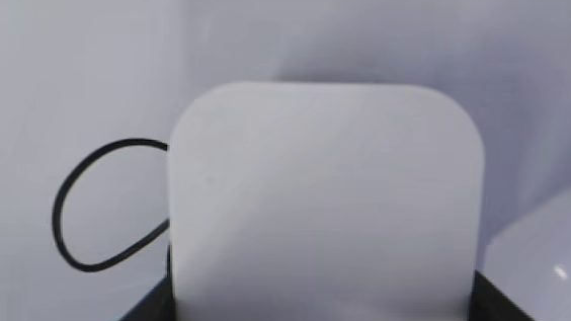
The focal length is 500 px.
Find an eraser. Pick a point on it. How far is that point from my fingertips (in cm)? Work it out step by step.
Where the fingertips would meet: at (321, 298), depth ~ 12.1 cm
Eraser: at (324, 202), depth ~ 9.5 cm
Forward = object depth - fingertip depth = 9.5 - 12.1 = -2.6 cm
Right of the fingertips ~ 0.1 cm
Down from the fingertips ~ -2.4 cm
Straight-line distance = sqrt(forward**2 + right**2 + down**2) = sqrt((-2.6)**2 + 0.1**2 + (-2.4)**2) = 3.5 cm
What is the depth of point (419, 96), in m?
0.091
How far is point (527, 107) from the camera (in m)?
0.146
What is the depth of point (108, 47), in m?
0.137
